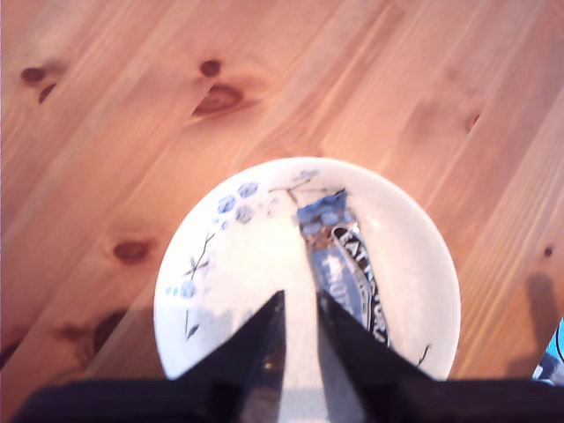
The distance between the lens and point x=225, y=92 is 306 millimetres.
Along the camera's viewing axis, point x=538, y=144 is 319 millimetres out.
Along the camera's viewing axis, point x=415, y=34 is 324 millimetres out.
